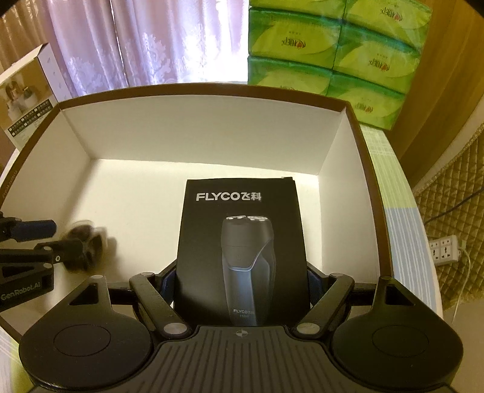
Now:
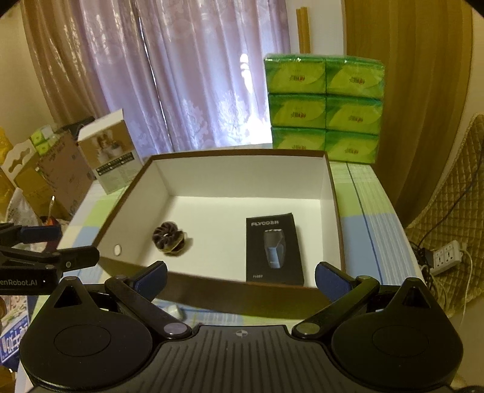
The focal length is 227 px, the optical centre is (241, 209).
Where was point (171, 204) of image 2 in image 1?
[91, 171]
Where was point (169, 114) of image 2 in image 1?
[127, 51]
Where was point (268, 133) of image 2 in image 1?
[240, 74]
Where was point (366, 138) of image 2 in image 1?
[387, 95]
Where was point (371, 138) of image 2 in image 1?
[394, 96]
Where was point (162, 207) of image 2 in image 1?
[80, 177]
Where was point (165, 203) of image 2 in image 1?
[83, 171]
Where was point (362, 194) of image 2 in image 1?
[376, 174]
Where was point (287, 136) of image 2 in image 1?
[272, 72]
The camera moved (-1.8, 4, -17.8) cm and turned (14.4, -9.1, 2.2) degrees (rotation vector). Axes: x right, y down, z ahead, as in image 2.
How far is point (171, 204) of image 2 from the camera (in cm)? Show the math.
In image 1: (91, 171)
Lens distortion: too large to triangulate
Depth by eye ~ 49.5 cm
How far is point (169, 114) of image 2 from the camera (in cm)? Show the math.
In image 1: (127, 51)
Lens distortion: too large to triangulate
Depth by eye ~ 134.4 cm
